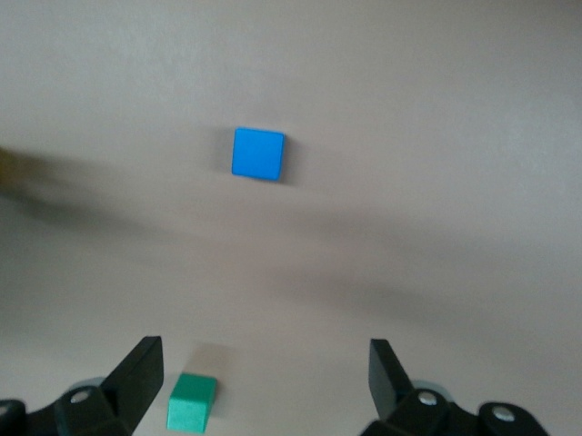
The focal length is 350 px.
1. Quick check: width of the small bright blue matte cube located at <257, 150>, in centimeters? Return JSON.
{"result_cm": 5.0}
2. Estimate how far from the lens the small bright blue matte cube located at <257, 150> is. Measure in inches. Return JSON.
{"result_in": 14.1}
